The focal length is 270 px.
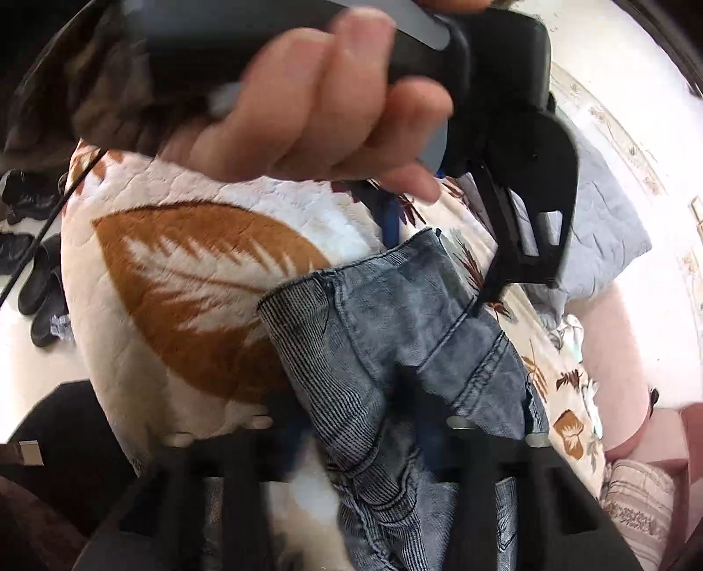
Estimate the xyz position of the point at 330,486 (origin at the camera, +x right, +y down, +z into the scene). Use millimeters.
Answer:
(-13, 91, 111)

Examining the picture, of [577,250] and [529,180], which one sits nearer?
[529,180]

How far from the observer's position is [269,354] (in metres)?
0.123

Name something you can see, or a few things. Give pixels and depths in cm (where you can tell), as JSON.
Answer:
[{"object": "blanket", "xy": [175, 272], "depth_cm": 11.6}, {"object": "jeans", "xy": [374, 316]}]

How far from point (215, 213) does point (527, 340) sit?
401 mm

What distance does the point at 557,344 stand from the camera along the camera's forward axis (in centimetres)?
40.5

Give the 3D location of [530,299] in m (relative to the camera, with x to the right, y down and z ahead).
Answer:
(0.304, -0.005, 0.406)

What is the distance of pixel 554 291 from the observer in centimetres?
35.7

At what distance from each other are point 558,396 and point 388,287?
0.399 m

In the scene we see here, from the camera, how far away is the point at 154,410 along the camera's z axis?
8.7 cm

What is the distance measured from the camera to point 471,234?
364 millimetres

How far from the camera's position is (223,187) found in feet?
0.494

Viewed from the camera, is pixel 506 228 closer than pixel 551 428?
Yes

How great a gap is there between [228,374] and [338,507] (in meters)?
0.085

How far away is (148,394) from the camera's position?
8.9 cm

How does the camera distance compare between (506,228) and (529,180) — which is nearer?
(529,180)

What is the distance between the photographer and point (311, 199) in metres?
0.190

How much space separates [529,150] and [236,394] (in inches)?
6.06
